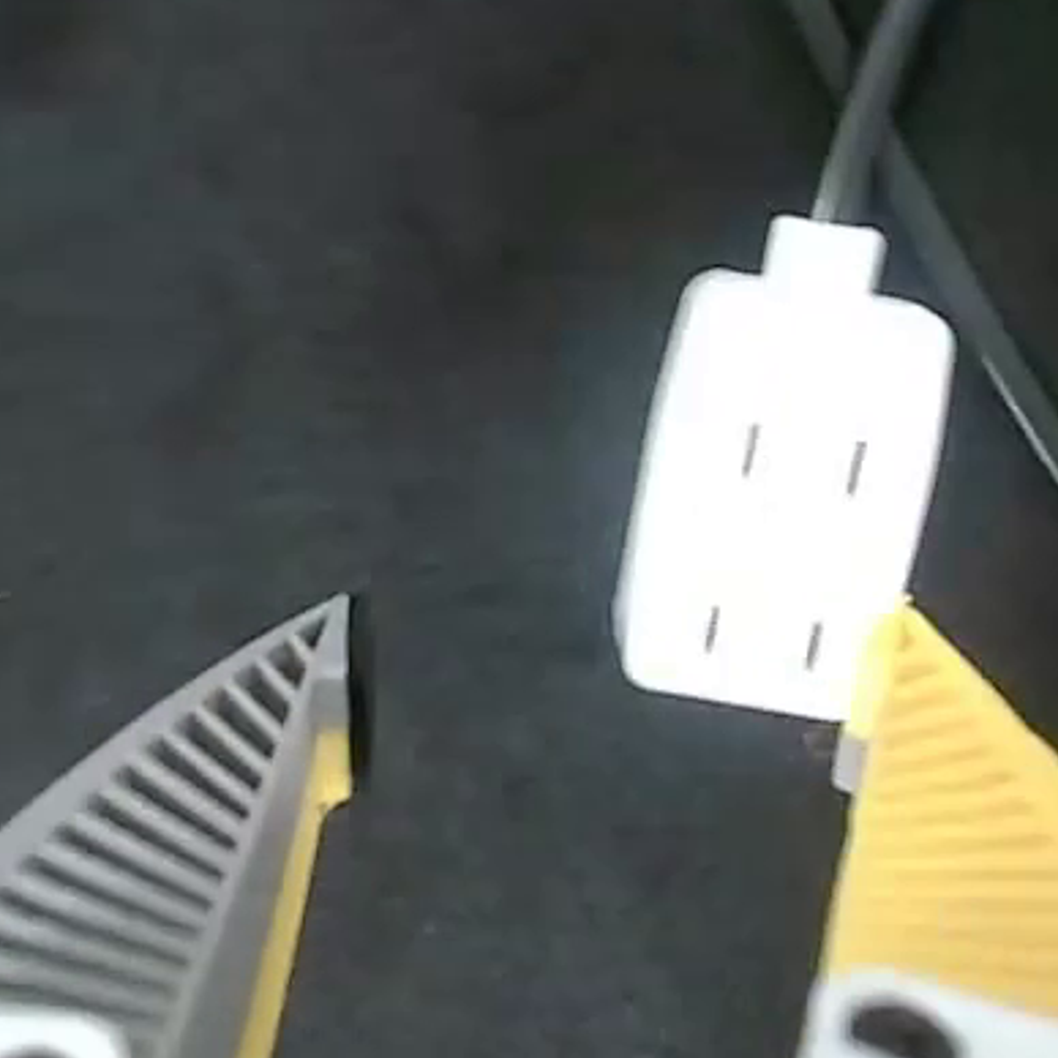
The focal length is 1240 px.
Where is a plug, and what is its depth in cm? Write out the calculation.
Pixel: (794, 434)
Opposite edges: (745, 704), (833, 224)
Span in the image = sqrt((833 - 745)^2 + (704 - 224)^2) = 488 px
Actual span: about 5.7 cm
Depth = focal length * actual span / span in the image = 1240 * 5.7 / 488 = 14.5 cm
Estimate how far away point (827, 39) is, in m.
0.146
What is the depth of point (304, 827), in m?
0.108
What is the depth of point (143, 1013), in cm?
7.9
